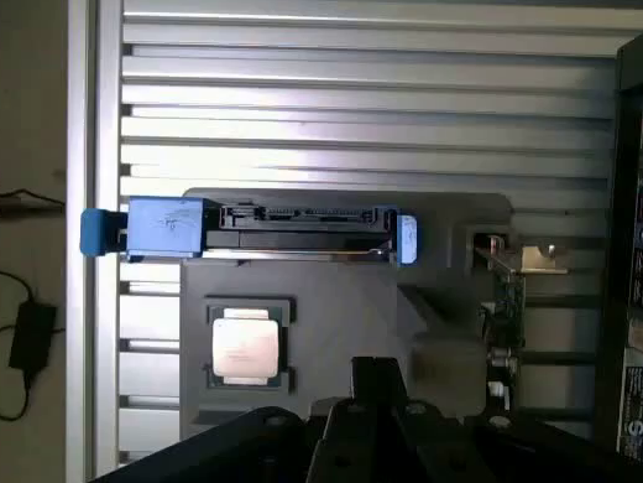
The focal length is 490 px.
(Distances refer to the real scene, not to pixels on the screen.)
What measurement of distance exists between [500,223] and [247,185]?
0.169 metres

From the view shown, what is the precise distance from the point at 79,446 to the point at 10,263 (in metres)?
1.083

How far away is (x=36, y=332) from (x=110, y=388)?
1.071 metres

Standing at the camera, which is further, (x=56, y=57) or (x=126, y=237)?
(x=56, y=57)

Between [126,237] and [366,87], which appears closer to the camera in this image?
[126,237]

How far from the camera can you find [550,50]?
31.3 cm

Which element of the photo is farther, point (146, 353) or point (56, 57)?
point (56, 57)

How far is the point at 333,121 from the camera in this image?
1.062ft

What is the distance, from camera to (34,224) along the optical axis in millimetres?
1222

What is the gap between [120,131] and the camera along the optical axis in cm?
33.3

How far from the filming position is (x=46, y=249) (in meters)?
1.224

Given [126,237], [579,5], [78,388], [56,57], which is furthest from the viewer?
[56,57]

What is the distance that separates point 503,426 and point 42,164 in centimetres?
135.3

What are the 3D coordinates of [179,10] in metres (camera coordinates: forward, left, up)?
(0.326, 0.095, 0.155)

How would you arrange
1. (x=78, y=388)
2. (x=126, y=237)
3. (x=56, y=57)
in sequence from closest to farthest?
(x=126, y=237), (x=78, y=388), (x=56, y=57)

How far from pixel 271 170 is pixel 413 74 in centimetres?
11.4

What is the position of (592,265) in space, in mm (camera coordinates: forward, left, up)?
(321, -183, -16)

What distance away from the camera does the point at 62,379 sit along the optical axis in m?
1.254

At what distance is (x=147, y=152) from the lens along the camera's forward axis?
1.090 ft

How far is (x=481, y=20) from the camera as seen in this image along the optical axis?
12.38 inches

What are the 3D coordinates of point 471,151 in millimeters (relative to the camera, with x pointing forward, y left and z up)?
(321, -100, 60)

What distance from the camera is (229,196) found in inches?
12.82

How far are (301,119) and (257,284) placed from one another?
0.113 m
